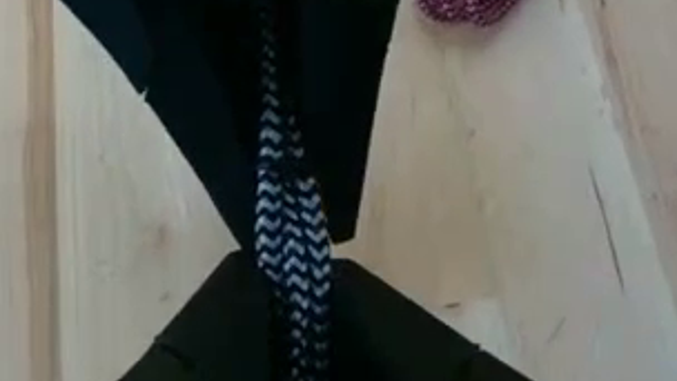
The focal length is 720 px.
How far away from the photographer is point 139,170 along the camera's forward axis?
0.763ft

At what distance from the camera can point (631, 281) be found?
217mm

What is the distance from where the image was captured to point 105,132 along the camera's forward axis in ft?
0.777

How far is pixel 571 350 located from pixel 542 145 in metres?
0.061

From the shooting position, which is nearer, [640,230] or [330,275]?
[330,275]

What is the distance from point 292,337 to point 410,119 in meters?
0.149

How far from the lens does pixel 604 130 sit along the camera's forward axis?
230 mm

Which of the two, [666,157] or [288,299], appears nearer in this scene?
[288,299]

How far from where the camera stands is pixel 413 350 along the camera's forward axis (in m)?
0.077

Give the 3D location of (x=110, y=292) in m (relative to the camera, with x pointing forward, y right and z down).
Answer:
(0.221, -0.072, 0.032)

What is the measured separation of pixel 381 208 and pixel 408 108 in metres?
0.034

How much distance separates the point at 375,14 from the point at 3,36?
0.683 ft

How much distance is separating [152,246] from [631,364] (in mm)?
142

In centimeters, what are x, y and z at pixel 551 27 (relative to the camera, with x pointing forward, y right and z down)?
(24.1, 6.7, -5.2)

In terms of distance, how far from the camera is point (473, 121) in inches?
9.16

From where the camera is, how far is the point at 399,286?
0.716 feet

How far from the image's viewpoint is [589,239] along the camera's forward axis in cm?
22.0

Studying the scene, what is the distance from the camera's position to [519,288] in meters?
0.217

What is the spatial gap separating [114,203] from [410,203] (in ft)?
0.311

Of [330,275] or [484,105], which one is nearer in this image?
[330,275]

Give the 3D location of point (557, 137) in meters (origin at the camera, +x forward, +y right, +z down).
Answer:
(0.230, 0.065, -0.017)
